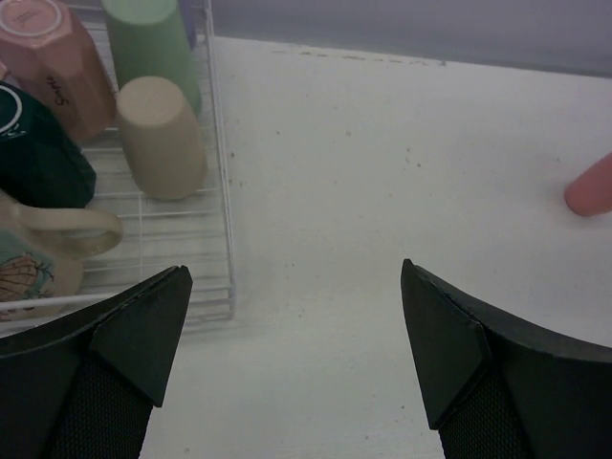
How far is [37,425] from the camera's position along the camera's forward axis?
0.07 meters

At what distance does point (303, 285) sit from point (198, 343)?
0.414ft

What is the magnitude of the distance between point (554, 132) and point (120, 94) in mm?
629

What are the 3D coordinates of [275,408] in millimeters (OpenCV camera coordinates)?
(-36, 174, 367)

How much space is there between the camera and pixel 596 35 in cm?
64.7

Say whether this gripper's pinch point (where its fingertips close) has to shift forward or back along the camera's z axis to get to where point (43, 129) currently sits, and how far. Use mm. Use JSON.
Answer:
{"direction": "forward", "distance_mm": 133}

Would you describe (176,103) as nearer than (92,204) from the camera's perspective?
Yes

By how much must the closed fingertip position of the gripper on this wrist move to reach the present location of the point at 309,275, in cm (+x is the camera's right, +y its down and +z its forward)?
(0.5, 2.5, 27.7)

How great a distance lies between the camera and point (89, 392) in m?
0.09

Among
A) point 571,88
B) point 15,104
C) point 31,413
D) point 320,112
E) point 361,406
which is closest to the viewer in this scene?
point 31,413

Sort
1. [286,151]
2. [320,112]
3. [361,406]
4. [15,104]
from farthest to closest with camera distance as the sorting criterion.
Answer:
1. [320,112]
2. [286,151]
3. [361,406]
4. [15,104]

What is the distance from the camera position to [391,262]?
453 mm

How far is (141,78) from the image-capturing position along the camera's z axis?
305 mm

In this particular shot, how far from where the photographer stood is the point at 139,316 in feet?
0.36

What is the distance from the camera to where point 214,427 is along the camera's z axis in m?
0.35

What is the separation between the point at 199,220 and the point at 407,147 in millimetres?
302

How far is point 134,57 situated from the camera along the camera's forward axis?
324 mm

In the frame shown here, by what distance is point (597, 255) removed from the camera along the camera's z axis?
520mm

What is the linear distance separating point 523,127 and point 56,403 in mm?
676

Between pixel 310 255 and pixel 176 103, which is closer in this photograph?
pixel 176 103

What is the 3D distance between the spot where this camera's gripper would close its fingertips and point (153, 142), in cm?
22.0

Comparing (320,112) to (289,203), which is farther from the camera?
(320,112)

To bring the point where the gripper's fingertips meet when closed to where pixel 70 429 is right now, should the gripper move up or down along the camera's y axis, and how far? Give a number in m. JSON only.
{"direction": "down", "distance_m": 0.018}

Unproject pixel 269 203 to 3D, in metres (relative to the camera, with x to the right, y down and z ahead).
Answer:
(-0.052, -0.035, 0.451)

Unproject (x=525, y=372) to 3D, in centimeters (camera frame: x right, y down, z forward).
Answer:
(3.8, 2.5, 6.6)

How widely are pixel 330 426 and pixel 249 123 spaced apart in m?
0.37

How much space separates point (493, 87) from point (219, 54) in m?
0.44
